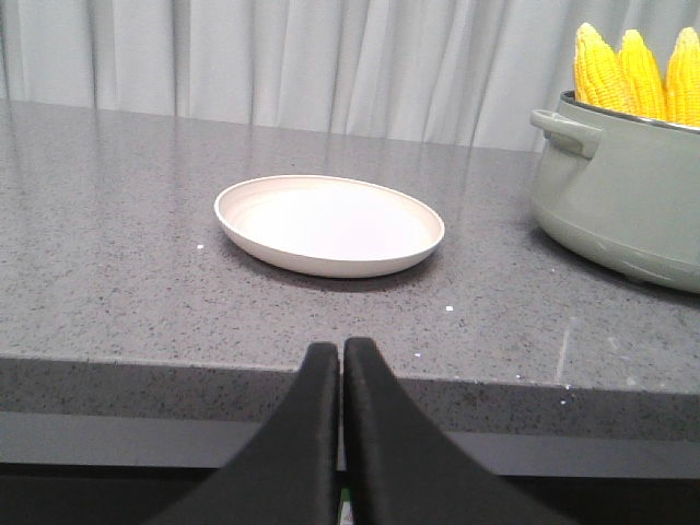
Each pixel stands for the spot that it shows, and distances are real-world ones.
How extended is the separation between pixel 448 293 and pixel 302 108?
0.55 m

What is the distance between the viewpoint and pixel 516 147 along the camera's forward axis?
925 millimetres

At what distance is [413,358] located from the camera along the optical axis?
13.02 inches

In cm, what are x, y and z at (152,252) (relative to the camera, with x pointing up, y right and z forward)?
(-0.9, -14.5, 42.5)

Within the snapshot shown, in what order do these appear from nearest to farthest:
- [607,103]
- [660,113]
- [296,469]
[296,469], [607,103], [660,113]

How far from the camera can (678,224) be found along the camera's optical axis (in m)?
0.41

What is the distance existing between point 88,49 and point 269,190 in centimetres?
50.5

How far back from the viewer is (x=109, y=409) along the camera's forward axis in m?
0.31

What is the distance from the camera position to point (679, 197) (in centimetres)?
40.5

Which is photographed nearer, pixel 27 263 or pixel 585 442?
pixel 585 442

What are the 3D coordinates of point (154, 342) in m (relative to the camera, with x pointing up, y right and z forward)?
(-0.059, -0.107, 0.318)

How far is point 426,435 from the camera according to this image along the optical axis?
3.12 inches

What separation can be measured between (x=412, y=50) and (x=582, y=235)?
1.669 ft

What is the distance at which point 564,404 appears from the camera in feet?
1.07

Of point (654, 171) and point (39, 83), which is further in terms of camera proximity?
point (39, 83)

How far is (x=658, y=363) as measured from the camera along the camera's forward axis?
356 millimetres

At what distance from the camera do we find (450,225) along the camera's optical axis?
54.7cm

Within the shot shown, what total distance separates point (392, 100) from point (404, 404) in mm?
846

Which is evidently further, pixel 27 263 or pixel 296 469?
pixel 27 263

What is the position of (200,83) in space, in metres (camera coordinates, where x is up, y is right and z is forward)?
(0.246, -0.215, 0.853)

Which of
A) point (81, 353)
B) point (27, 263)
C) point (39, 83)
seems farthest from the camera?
point (39, 83)

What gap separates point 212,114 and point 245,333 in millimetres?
619
